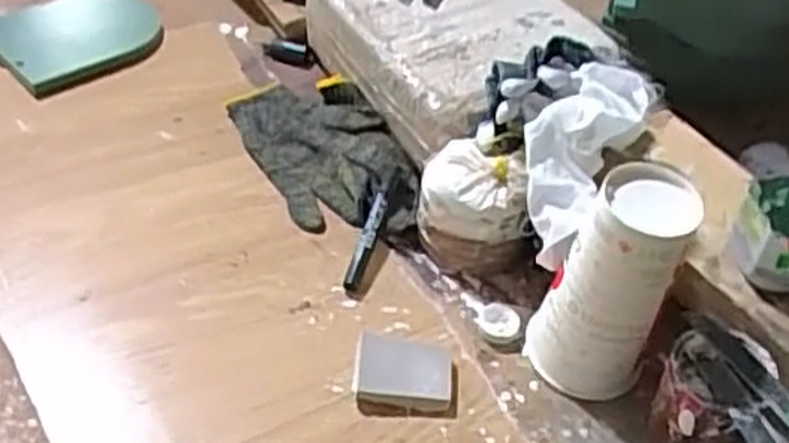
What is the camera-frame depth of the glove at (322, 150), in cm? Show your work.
Opposite edges: (291, 88), (387, 233)
Real size parallel to the image plane ≈ 15.6 cm
Size in the image = √((387 - 291)² + (233 - 88)²) = 174 px
Focal length ≈ 910 px
Depth = focal length · real size / size in the image = 910 · 15.6 / 174 = 81.6 cm
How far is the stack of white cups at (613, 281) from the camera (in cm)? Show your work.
Opposite edges: (660, 164), (565, 394)
Real size parallel to the image plane ≈ 16.8 cm
Size in the image = √((660 - 565)² + (394 - 164)²) = 249 px
Depth = focal length · real size / size in the image = 910 · 16.8 / 249 = 61.4 cm
